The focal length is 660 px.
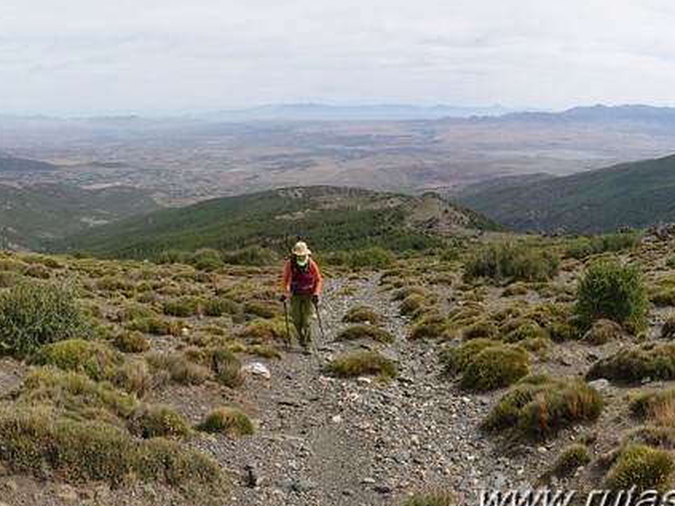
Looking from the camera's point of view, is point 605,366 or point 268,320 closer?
point 605,366

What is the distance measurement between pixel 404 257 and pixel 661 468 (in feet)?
186

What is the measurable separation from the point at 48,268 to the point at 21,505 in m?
27.5

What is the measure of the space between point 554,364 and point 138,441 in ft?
34.7

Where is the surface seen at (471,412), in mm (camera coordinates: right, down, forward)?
(2723, 3276, 13585)

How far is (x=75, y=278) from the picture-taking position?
3013cm

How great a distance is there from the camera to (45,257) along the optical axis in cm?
3809

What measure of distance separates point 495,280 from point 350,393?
2248cm

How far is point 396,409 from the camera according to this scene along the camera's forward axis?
13.9 m

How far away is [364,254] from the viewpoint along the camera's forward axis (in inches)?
2178

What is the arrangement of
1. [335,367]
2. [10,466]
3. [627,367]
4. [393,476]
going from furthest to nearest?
[335,367], [627,367], [393,476], [10,466]

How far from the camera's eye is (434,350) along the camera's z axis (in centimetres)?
1993

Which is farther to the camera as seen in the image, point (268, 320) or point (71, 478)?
point (268, 320)

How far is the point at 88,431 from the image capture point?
9524 millimetres

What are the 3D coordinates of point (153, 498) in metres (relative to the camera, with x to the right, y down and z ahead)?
(-2.56, 3.42, 8.93)

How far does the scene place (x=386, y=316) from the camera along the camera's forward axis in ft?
87.1

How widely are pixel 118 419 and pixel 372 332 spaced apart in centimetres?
1167

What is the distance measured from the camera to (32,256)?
122 ft

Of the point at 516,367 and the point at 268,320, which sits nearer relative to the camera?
the point at 516,367

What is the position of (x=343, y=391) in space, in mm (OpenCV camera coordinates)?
(130, 3201, 15079)

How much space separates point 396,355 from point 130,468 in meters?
11.1

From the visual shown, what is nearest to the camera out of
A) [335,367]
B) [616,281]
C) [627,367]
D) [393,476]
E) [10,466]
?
[10,466]

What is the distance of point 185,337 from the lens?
19300mm
